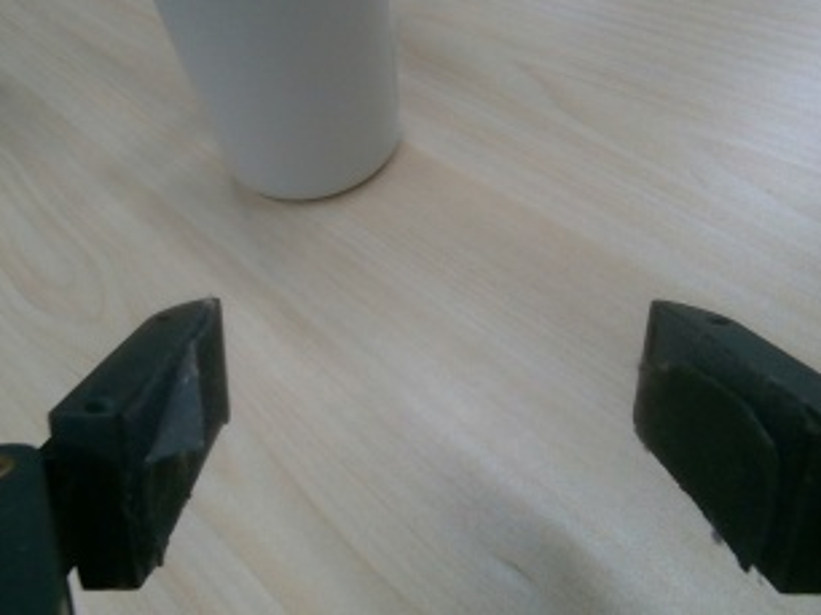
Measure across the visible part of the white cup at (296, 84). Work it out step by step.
True size ≈ 6.6 cm
Edges: (194, 84), (395, 84)
Apparent size = 395 − 194 = 201 px
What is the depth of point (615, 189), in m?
0.198
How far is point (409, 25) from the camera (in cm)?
28.0
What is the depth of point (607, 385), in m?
0.156
